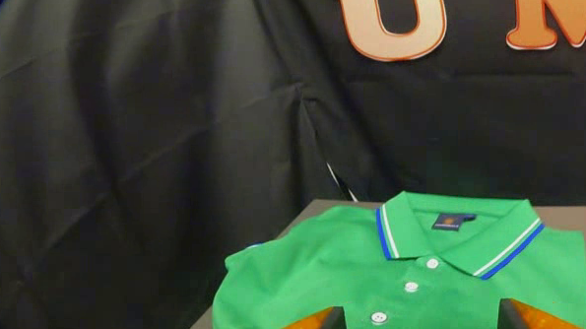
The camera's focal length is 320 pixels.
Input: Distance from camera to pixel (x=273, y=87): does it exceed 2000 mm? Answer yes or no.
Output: no
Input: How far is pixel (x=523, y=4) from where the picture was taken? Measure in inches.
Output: 20.6 in
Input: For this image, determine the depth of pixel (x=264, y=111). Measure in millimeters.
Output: 980 mm
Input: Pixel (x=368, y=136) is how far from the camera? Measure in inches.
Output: 39.9 in
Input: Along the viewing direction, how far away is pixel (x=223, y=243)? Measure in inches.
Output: 35.9 in
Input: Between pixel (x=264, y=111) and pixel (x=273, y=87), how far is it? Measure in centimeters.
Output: 9.4 cm
